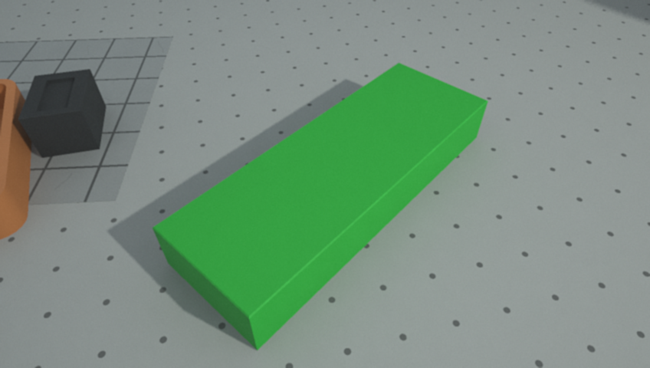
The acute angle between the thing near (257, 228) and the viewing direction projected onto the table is 42°.
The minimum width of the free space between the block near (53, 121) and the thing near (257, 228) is 14.4 centimetres.
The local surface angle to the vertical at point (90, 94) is 0°.
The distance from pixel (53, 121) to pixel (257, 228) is 20.8 centimetres.
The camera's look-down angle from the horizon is 46°.
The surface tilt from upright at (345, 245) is 0°.
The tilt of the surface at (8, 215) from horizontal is 90°.
